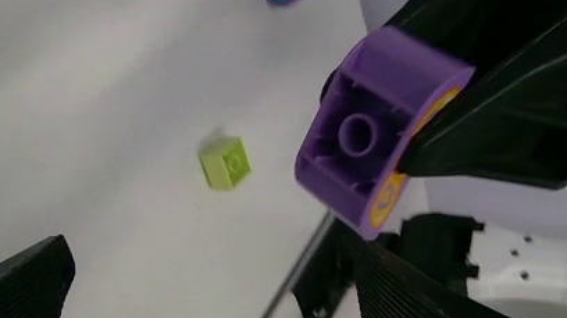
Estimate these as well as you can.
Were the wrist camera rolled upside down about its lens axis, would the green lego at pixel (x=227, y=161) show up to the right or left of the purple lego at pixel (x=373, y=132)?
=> Right
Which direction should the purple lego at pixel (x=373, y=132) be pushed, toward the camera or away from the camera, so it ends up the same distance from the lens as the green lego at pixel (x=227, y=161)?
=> Away from the camera
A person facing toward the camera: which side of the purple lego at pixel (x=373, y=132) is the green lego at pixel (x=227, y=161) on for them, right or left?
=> Right
